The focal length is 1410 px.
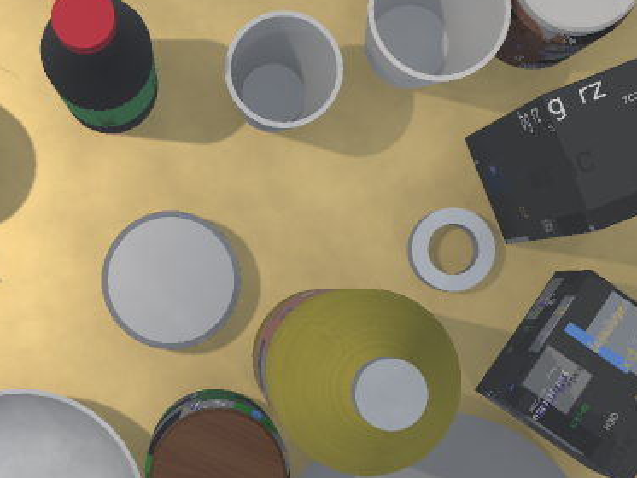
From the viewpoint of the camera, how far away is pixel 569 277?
0.86m

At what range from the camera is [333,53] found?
79.3 cm

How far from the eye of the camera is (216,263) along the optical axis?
0.85 metres

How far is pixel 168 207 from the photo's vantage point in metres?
0.89

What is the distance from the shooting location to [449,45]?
0.90 metres

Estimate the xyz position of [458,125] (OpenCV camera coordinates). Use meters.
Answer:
(0.089, -0.072, 0.906)

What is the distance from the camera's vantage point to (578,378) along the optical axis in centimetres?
82.4

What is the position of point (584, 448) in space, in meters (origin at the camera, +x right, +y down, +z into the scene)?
(0.153, 0.120, 0.823)

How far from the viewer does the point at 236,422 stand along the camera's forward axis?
0.77 meters

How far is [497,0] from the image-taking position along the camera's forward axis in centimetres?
80.7

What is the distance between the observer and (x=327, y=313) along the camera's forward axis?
0.65 m
